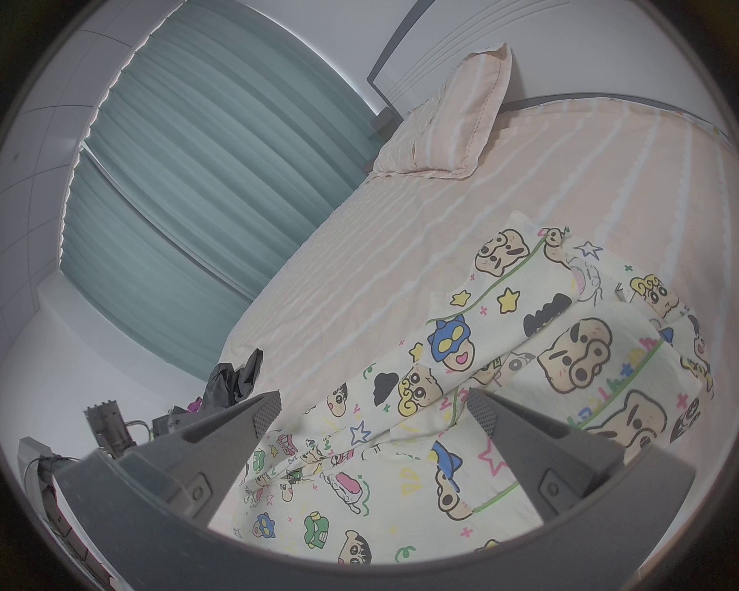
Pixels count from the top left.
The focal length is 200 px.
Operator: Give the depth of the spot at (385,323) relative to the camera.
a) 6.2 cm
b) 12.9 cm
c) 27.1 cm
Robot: c
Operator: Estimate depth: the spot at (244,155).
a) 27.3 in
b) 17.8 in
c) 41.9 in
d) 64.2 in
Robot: c
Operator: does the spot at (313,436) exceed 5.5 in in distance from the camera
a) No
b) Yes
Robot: b
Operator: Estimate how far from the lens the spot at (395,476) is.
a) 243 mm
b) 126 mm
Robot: b
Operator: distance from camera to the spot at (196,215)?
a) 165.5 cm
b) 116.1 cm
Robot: b
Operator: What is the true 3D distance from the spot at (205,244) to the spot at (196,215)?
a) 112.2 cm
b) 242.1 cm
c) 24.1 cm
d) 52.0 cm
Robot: c
